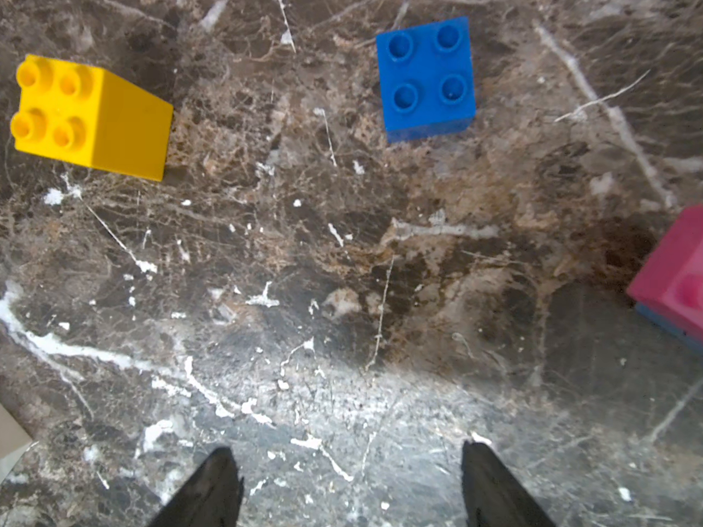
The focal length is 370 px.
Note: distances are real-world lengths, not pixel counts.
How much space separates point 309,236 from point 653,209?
132 mm

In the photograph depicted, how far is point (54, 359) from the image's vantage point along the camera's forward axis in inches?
7.10

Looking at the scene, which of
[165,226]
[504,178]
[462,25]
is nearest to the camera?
[462,25]

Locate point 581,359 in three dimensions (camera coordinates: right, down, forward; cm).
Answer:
(9.0, 3.5, 14.5)

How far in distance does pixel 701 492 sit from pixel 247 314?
19.1cm

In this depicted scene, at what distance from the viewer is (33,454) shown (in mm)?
187

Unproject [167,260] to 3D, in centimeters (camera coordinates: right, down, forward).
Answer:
(-8.4, -0.1, 16.7)

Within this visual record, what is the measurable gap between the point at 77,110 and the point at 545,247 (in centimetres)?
17.7

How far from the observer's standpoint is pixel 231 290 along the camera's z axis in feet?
0.54

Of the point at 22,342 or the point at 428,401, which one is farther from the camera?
the point at 22,342

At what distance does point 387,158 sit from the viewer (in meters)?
0.15

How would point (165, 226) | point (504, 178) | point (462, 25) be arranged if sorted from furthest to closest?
point (165, 226) > point (504, 178) > point (462, 25)

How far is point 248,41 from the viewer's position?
15.4 centimetres

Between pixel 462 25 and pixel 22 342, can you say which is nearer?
pixel 462 25

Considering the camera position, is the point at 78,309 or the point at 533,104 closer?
the point at 533,104

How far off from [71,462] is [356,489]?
143 mm

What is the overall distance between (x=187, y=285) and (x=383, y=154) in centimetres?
10.2

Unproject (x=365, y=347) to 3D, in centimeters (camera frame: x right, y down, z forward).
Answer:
(0.6, 3.3, 15.7)

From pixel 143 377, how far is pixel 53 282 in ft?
0.20

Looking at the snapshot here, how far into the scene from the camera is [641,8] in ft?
0.44

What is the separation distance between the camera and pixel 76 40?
16.5 cm

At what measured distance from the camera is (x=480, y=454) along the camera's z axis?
88mm

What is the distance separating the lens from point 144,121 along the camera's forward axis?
0.478ft
